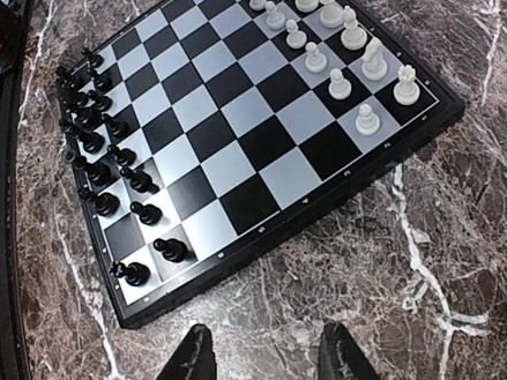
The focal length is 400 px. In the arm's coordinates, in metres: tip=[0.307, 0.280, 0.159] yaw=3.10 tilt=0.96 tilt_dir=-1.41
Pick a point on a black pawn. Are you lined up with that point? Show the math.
Black pawn: pixel (174, 250)
Where the gripper would land if lowered straight down: (335, 335)
Offset right in the picture ~ -0.100 m
Offset up in the picture ~ 0.057 m
Picture right, in the arm's axes = (cos(yaw), sin(yaw)) = (cos(3.10), sin(3.10)) = (-0.999, 0.042)
Picture up, in the arm's axes = (-sin(yaw), cos(yaw)) = (-0.042, -0.999)
Move = offset right * picture right + offset up * picture up = -0.100 * (-0.999, 0.042) + 0.057 * (-0.042, -0.999) = (0.098, -0.061) m
Goal = tip + move = (0.307, 0.280) + (0.098, -0.061) = (0.405, 0.219) m
Length of the move = sqrt(0.098**2 + (-0.061)**2) = 0.115 m
Lined up (within 0.02 m)? 0.115 >= 0.02, so no
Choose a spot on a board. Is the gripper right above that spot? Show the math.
Board: pixel (248, 148)
Where the gripper would land if lowered straight down: (335, 335)
Offset right in the picture ~ -0.050 m
Offset up in the picture ~ 0.127 m
Picture right, in the arm's axes = (cos(yaw), sin(yaw)) = (cos(3.10), sin(3.10)) = (-0.999, 0.042)
Picture up, in the arm's axes = (-sin(yaw), cos(yaw)) = (-0.042, -0.999)
Move = offset right * picture right + offset up * picture up = -0.050 * (-0.999, 0.042) + 0.127 * (-0.042, -0.999) = (0.045, -0.129) m
Goal = tip + move = (0.307, 0.280) + (0.045, -0.129) = (0.352, 0.151) m
Length of the move = sqrt(0.045**2 + (-0.129)**2) = 0.137 m
Lined up (within 0.02 m)? 0.137 >= 0.02, so no
